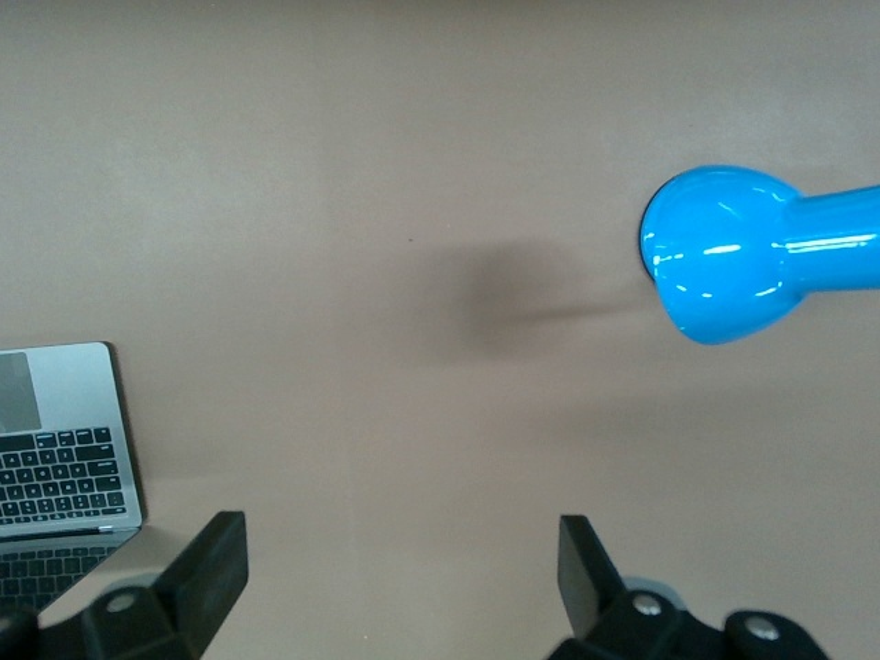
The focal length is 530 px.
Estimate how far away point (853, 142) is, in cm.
54.9
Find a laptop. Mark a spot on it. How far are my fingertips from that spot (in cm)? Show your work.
Where the fingertips would meet: pixel (408, 525), depth ~ 16.4 cm
Laptop: pixel (69, 484), depth ~ 57.5 cm
Ahead = object depth - fingertip depth = 57.5 - 16.4 = 41.1 cm
Right of the fingertips ~ -39.8 cm
Down from the fingertips ~ 10.7 cm
Distance = sqrt(ahead**2 + right**2 + down**2) = sqrt(41.1**2 + (-39.8)**2 + 10.7**2) = 58.2 cm
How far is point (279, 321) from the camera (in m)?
0.562
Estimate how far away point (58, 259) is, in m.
0.544
